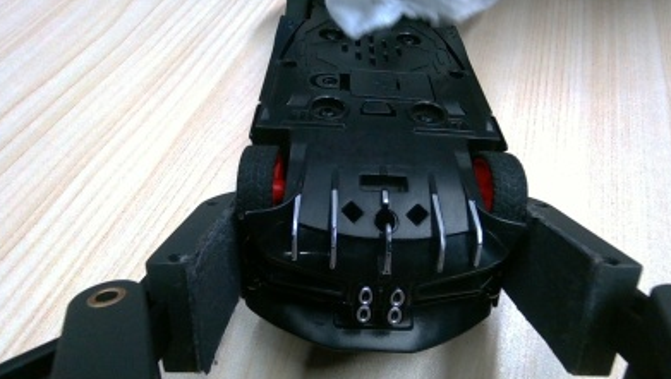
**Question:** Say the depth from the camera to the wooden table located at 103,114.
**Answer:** Close to 16.1 cm.

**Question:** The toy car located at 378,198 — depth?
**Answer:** The depth is 7.4 cm.

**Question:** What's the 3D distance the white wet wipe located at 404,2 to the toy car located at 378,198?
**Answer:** Estimated: 8.3 cm.

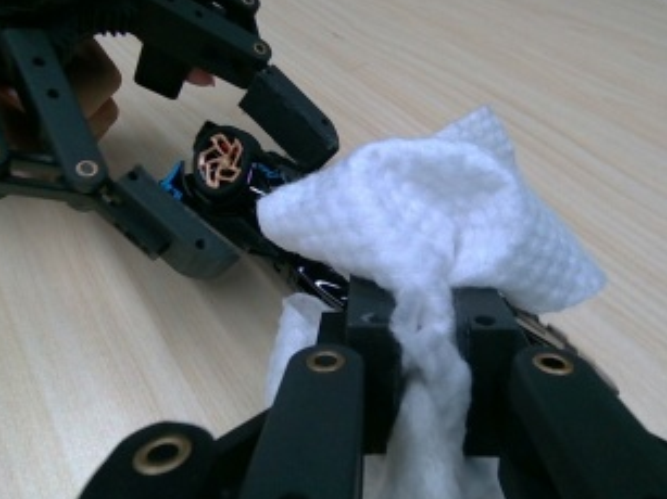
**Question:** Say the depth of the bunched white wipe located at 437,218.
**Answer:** Close to 8.7 cm.

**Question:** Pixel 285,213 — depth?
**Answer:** The depth is 9.0 cm.

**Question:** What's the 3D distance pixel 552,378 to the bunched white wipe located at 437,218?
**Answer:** Estimated: 3.6 cm.

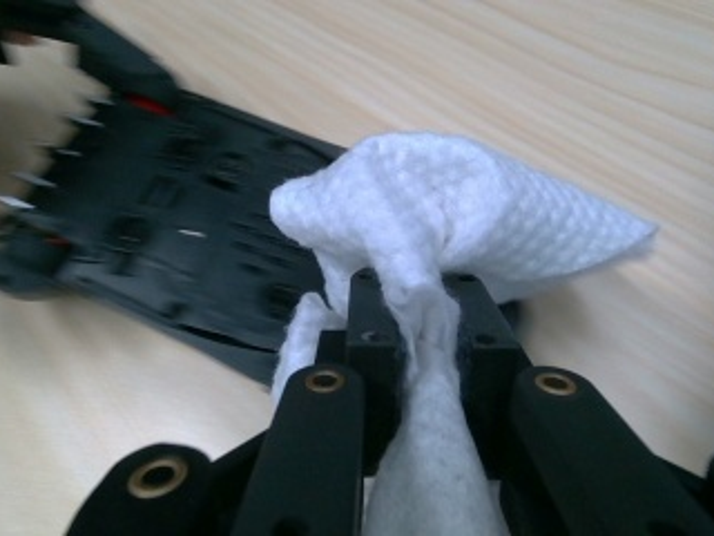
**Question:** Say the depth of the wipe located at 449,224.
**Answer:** Close to 8.7 cm.

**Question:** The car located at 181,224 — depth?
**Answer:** The depth is 13.1 cm.

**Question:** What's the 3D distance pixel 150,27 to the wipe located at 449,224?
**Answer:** Estimated: 22.7 cm.

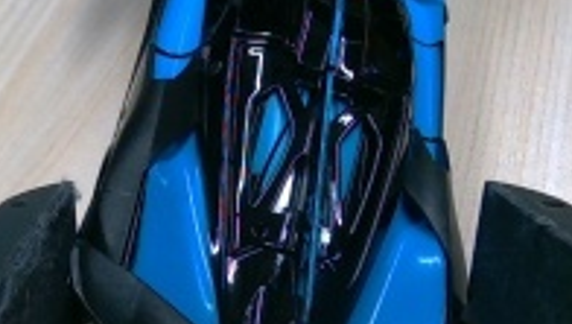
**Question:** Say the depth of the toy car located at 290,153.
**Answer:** Close to 9.4 cm.

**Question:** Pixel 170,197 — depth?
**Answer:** The depth is 8.7 cm.

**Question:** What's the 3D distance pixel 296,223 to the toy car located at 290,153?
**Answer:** Estimated: 1.1 cm.

